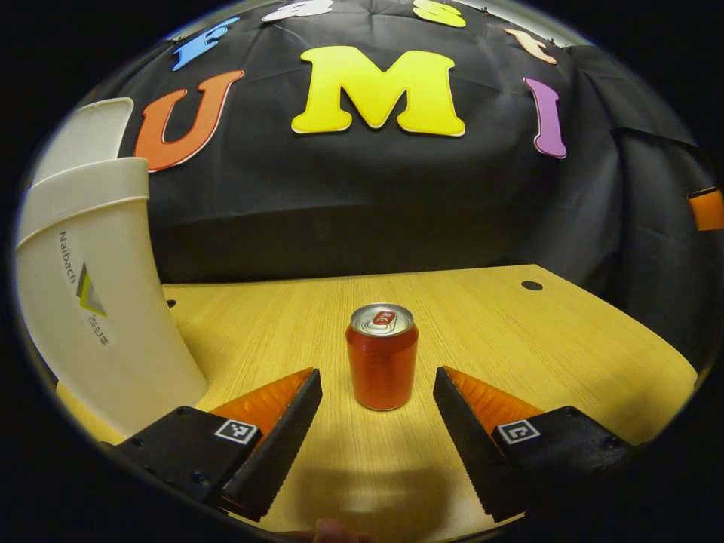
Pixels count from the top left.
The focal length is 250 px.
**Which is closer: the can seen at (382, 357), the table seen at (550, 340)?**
the can

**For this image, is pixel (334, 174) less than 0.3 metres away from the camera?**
no

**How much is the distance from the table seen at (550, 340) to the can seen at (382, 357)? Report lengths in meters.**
0.294 metres

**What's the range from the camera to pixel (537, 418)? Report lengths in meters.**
0.060 metres

